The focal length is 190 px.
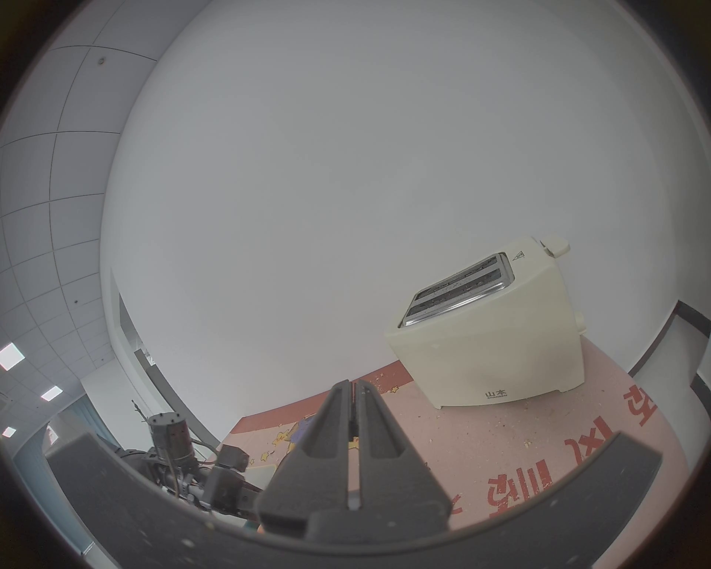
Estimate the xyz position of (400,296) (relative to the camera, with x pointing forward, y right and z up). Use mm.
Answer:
(409, 101, -26)

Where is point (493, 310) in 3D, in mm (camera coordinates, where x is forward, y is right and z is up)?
(152, 130, -24)

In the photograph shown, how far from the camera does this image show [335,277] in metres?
0.435

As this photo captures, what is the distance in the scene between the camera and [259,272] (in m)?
0.485

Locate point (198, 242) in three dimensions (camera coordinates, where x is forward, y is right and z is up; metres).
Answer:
(0.521, -0.519, 0.140)

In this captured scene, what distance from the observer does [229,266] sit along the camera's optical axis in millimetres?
510

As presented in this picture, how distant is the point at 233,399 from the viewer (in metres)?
0.745

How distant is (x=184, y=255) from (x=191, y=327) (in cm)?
32.6

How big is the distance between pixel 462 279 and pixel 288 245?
1.242 ft

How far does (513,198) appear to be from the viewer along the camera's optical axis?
289 mm

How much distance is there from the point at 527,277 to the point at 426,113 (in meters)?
0.366

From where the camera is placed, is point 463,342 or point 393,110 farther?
point 393,110

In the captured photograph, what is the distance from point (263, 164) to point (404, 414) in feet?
2.044

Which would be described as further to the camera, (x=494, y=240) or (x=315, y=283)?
(x=315, y=283)

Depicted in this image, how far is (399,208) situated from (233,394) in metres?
1.013

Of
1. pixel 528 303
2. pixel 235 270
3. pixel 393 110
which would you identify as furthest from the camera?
pixel 235 270

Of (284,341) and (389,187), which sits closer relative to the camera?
(389,187)

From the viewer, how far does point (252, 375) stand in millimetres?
627

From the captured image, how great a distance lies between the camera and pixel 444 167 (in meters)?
0.313

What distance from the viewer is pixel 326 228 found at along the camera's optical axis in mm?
408

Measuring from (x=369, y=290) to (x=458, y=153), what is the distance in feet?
1.118

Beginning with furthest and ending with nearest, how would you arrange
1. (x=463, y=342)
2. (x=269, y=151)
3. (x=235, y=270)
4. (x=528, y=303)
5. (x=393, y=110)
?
(x=235, y=270), (x=269, y=151), (x=393, y=110), (x=463, y=342), (x=528, y=303)

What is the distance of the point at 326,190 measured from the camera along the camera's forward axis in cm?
38.5
